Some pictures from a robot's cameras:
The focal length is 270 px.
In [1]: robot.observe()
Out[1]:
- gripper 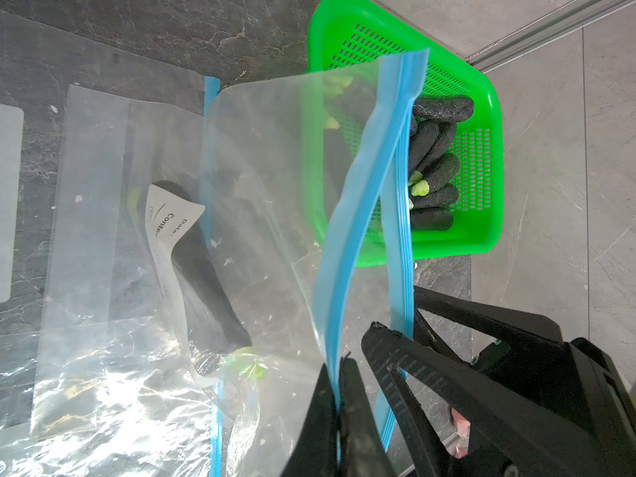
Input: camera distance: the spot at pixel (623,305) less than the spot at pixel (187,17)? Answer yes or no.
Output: No.
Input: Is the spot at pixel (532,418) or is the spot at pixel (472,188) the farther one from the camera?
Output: spot at pixel (472,188)
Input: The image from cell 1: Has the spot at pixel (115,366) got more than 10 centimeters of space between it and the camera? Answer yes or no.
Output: Yes.
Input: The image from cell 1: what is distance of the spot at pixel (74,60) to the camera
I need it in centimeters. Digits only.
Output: 23.6
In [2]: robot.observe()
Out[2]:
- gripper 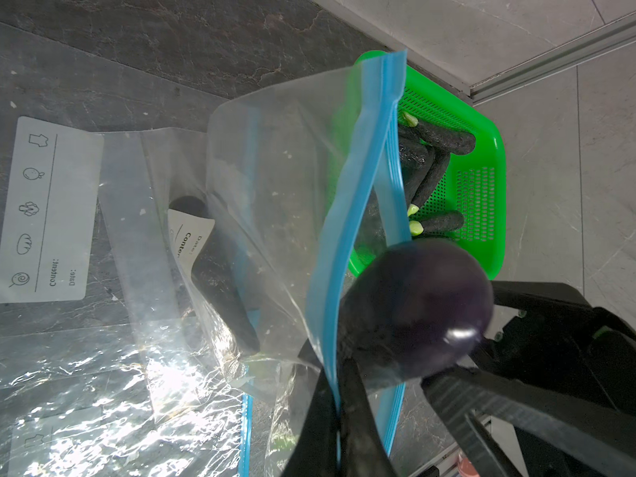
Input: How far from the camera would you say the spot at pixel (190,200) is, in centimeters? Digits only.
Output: 29.5
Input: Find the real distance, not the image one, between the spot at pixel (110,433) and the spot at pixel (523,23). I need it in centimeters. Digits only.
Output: 78.5
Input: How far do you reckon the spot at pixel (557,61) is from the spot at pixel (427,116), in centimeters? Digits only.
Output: 36.0
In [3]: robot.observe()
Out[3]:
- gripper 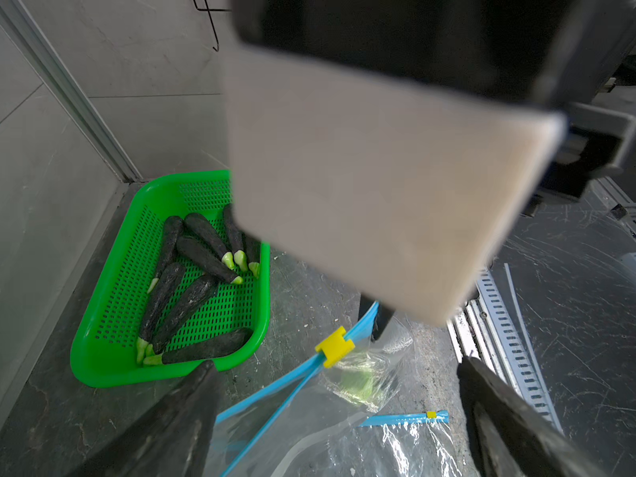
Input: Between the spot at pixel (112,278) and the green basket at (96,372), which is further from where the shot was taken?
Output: spot at pixel (112,278)
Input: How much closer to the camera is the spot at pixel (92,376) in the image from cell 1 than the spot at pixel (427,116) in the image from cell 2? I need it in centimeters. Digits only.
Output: 16.2
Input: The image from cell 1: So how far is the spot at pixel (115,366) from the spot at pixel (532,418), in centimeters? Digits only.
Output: 30.7
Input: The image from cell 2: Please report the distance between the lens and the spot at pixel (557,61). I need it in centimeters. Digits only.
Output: 49.4
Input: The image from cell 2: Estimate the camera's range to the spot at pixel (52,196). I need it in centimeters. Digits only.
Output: 24.3
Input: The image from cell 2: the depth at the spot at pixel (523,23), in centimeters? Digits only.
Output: 43.5
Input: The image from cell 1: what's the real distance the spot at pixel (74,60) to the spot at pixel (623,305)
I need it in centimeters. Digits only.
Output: 77.9
